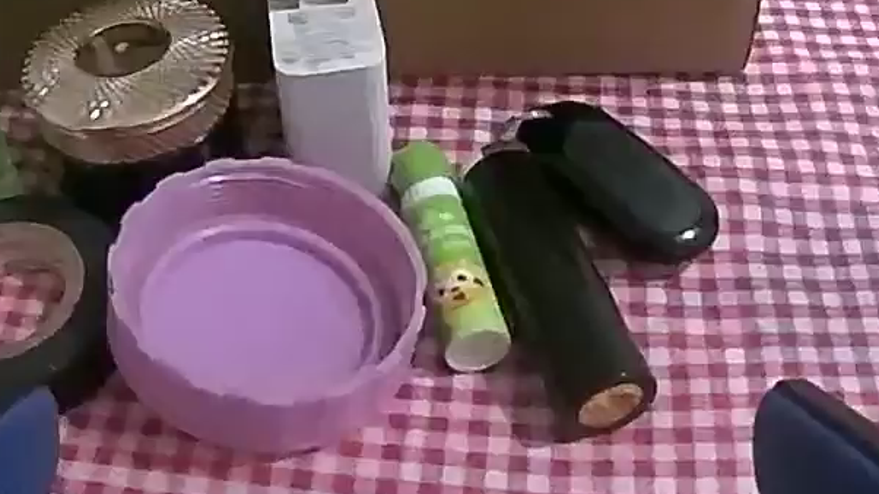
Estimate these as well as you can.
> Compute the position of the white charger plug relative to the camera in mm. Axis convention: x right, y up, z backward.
(-19, 29, -272)
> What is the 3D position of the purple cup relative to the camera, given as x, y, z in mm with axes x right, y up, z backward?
(-32, -36, -260)
